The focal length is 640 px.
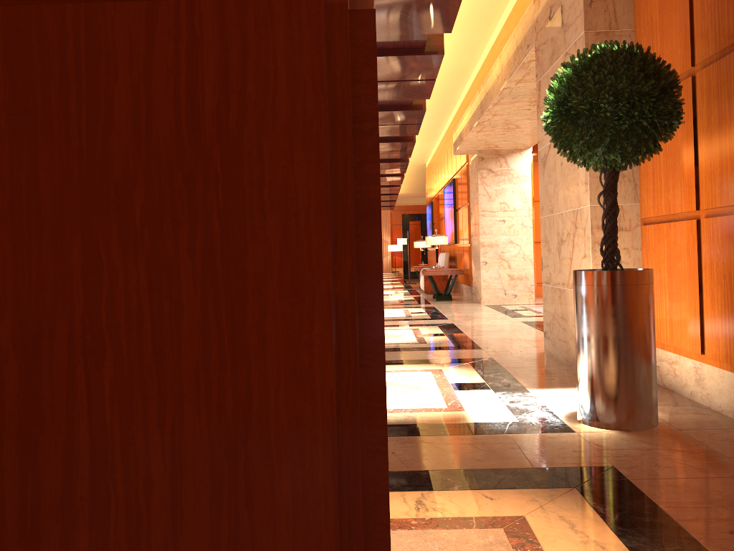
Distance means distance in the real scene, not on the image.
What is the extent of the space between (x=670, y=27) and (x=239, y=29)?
12.8 ft

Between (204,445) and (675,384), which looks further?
(675,384)

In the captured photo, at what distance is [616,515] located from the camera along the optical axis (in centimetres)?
212

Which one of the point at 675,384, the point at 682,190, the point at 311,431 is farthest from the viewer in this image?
the point at 675,384

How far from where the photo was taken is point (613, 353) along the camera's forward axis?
10.2 ft

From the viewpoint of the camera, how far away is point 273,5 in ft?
1.87

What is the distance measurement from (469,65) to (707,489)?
9697mm

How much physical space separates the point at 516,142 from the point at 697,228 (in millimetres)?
7261

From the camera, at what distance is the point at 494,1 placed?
8320 mm

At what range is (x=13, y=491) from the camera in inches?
22.4

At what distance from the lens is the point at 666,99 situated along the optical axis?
9.95ft

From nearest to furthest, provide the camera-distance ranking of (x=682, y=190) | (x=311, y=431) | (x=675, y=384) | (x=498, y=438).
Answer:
(x=311, y=431) < (x=498, y=438) < (x=682, y=190) < (x=675, y=384)

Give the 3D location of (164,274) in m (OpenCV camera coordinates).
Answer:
(-0.18, 0.02, 0.57)

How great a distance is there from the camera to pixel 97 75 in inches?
22.5

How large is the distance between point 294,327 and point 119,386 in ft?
0.54

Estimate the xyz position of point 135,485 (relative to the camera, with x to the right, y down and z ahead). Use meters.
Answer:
(-0.21, 0.21, 0.57)

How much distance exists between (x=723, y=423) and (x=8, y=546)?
3421 millimetres

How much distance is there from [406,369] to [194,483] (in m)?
4.50

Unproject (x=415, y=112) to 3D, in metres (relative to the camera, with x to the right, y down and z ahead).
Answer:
(0.81, -2.30, 10.67)

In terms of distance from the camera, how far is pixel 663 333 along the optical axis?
3.98 m

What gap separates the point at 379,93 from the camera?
934cm

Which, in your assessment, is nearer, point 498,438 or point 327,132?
point 327,132

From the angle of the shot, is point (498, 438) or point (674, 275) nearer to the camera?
point (498, 438)
